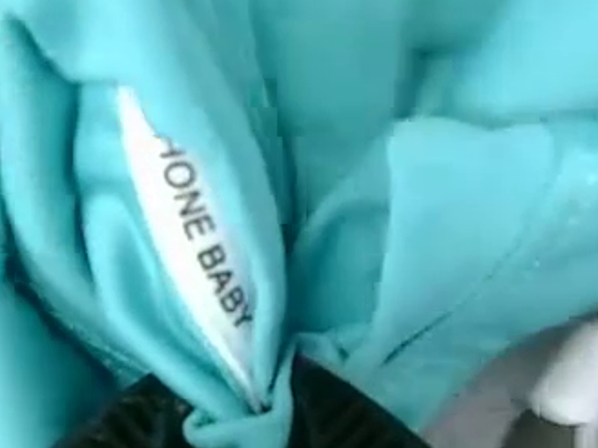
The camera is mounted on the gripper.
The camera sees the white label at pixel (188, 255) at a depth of 12 cm.
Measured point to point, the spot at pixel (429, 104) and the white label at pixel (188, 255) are 5 cm apart.
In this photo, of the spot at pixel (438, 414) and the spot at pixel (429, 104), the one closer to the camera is the spot at pixel (429, 104).
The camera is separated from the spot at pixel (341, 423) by 12 cm.
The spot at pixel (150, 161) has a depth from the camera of 12 cm.
